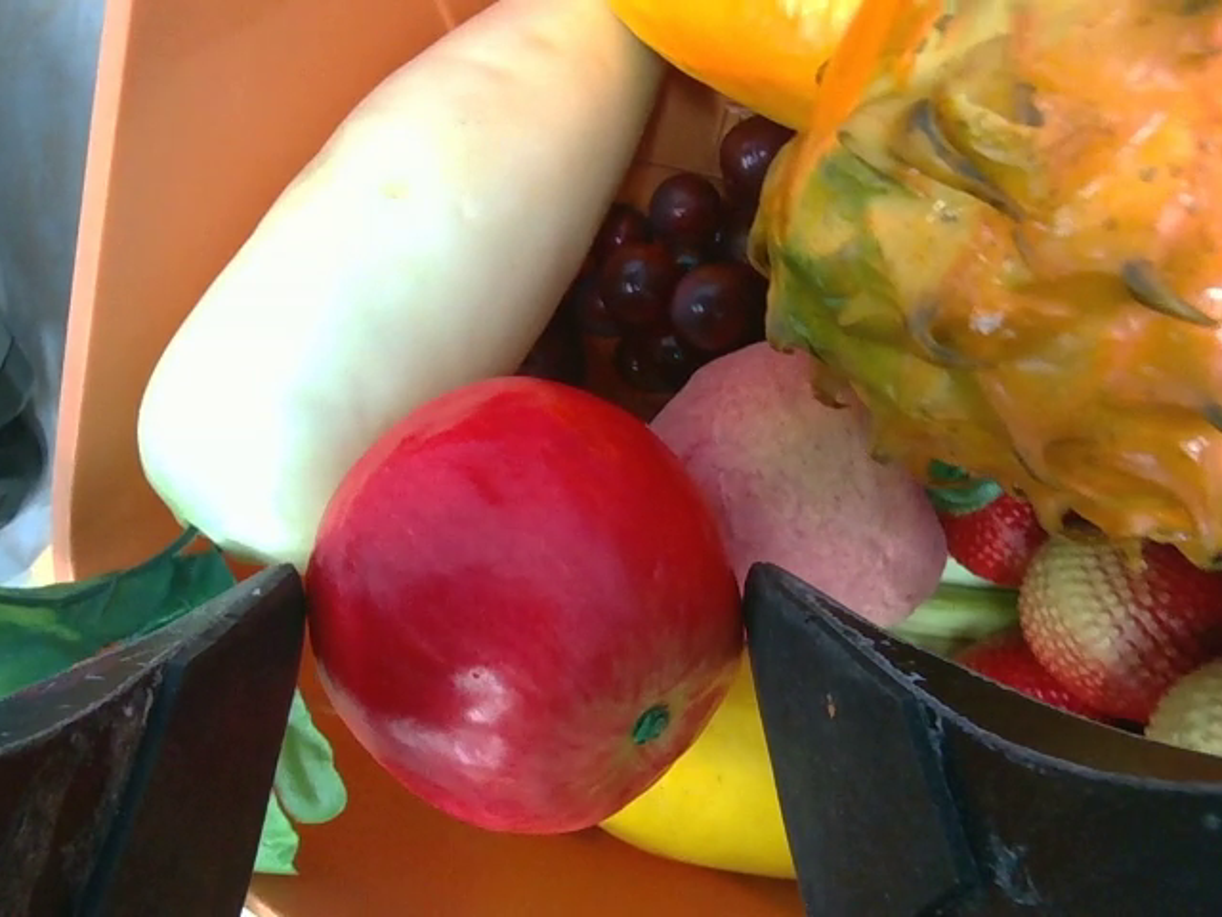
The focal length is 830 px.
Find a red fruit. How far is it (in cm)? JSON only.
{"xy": [520, 581], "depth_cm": 12.3}
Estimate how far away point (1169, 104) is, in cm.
8.1
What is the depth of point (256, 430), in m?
0.160
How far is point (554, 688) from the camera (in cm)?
12.2
